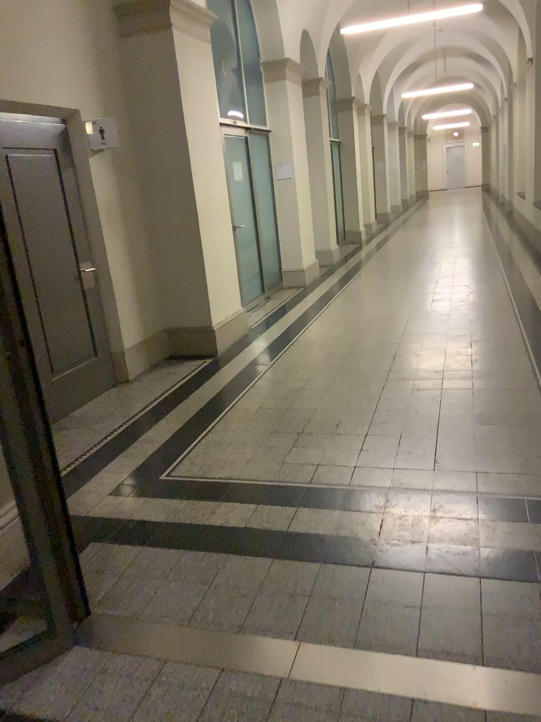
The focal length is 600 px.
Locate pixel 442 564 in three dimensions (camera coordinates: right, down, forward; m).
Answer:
(0.67, 0.81, 2.31)

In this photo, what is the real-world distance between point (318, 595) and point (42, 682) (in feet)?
3.20

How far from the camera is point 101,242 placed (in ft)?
15.7

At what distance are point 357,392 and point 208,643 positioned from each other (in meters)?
2.45

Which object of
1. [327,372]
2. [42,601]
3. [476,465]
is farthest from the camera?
[327,372]

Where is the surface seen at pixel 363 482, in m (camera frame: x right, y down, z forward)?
(0.47, 0.65, 3.01)

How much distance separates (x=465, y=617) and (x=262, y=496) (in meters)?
1.20

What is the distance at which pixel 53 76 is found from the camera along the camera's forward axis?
13.9 ft

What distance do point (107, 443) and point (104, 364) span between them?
1258mm

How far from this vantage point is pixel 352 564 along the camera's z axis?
238 cm

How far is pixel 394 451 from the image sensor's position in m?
3.30

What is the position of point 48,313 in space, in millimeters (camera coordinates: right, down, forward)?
(-1581, -285, 4289)

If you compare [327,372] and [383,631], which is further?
[327,372]

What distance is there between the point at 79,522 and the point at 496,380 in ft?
9.30

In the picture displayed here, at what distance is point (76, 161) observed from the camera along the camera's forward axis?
4.46 metres

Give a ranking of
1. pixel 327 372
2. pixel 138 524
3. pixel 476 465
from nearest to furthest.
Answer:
pixel 138 524, pixel 476 465, pixel 327 372

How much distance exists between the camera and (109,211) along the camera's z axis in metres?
4.90

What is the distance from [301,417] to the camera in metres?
3.93

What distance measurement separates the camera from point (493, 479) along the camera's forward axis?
289 cm

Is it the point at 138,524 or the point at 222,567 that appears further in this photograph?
the point at 138,524

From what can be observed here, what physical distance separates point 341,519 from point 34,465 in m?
1.37

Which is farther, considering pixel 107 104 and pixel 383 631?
pixel 107 104

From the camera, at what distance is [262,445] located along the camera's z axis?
3580 mm
